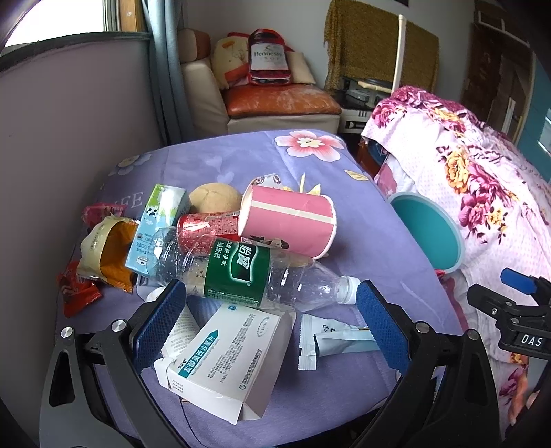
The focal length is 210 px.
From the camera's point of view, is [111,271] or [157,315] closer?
[157,315]

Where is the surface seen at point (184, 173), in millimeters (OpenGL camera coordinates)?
(-171, 103, -394)

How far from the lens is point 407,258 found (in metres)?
0.265

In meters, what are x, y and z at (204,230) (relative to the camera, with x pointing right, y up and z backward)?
(-0.075, -0.006, -0.237)

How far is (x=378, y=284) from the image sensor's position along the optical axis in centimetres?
24.1

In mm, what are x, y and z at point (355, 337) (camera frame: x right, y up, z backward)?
(81, -107, -168)

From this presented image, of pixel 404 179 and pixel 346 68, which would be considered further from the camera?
pixel 346 68

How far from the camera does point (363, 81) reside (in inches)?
47.58

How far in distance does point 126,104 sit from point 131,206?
21.80 inches

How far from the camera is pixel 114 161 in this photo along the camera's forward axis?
1.762 ft

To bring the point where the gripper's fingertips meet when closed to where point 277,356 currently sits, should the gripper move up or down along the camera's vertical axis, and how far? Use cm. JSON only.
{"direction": "down", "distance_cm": 7.8}

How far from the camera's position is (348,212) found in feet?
1.069

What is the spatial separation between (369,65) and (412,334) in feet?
6.340

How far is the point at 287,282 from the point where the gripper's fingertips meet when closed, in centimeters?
6.3

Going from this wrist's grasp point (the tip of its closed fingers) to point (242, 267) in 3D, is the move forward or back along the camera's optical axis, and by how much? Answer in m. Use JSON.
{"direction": "forward", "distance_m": 0.054}

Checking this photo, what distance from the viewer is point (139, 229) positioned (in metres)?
0.232

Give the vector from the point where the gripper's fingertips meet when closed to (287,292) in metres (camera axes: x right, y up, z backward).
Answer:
(0.017, -0.028, -0.057)

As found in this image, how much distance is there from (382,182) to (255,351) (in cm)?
81.6

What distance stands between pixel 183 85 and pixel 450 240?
1154 mm

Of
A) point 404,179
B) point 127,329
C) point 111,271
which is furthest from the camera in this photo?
point 404,179

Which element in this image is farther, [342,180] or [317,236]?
[342,180]

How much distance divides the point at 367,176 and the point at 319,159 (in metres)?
0.106

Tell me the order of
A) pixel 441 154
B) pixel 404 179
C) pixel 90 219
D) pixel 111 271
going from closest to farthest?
pixel 111 271
pixel 90 219
pixel 441 154
pixel 404 179

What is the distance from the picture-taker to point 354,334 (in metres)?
0.170

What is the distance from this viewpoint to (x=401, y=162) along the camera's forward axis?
59.5cm

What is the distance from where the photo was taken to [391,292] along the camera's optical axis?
0.232 metres

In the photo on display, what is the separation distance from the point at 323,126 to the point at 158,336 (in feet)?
4.012
